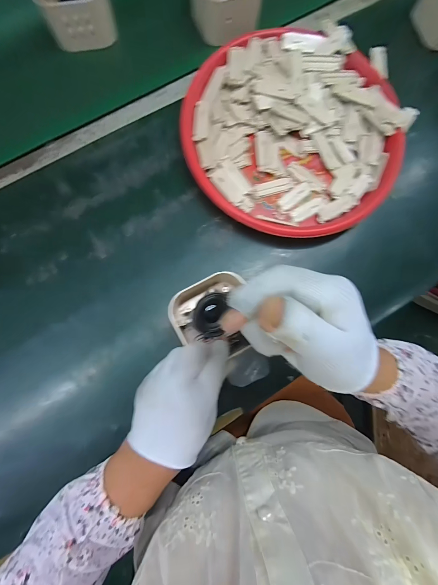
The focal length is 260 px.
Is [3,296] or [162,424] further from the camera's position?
[3,296]

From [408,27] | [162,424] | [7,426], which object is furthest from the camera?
[408,27]

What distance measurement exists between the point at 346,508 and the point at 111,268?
33.9 centimetres

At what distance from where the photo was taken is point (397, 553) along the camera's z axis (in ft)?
0.566

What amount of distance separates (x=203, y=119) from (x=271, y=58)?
132 mm

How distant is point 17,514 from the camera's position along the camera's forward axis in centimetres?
30.1

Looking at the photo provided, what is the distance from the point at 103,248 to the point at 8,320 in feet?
0.478

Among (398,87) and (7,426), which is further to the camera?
(398,87)

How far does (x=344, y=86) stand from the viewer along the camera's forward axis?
1.195 feet

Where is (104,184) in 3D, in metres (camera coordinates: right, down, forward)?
(-0.153, -0.145, 0.352)

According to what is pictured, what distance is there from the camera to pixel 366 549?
0.561 feet

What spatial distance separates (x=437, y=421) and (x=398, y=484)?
0.077 meters

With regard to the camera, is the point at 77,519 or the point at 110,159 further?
the point at 110,159

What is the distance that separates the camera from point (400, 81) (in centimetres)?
43.6

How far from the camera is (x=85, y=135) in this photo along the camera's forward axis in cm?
36.3

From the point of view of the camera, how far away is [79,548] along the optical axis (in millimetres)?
230

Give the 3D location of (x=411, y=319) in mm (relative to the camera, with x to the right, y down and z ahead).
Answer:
(757, 108, 1031)

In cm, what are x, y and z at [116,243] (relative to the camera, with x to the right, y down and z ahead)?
(-13.6, -6.5, 34.6)

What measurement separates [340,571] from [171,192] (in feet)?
1.292

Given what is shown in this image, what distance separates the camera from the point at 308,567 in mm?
170

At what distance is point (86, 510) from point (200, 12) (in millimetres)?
629

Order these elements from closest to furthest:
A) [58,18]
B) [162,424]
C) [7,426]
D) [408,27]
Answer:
[162,424] → [7,426] → [58,18] → [408,27]

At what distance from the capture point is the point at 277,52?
36.2cm
